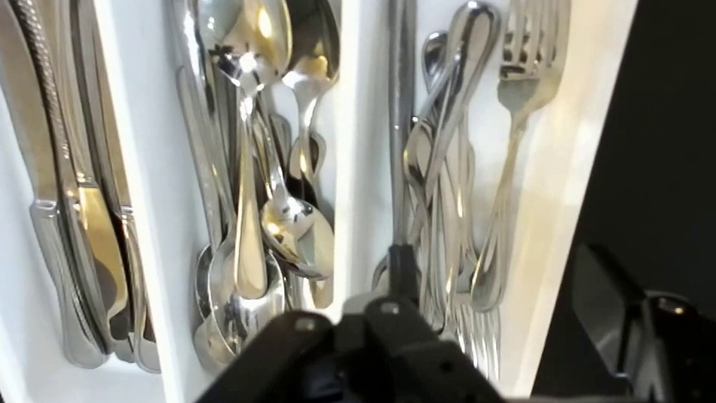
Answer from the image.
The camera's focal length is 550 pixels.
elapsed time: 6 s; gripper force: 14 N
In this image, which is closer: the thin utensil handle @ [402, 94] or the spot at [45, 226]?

The thin utensil handle @ [402, 94].

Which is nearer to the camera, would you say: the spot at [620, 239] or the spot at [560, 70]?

The spot at [560, 70].

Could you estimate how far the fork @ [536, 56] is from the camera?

About 23 cm.

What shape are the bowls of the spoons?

They are rounded ovals.

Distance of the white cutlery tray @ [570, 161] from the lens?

About 22 cm.

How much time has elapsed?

6 seconds

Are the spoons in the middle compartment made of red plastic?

No, they're shiny silver metal.

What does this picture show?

A white tray with compartments holds metal knives, spoons and forks, with part of a black gripper in view.

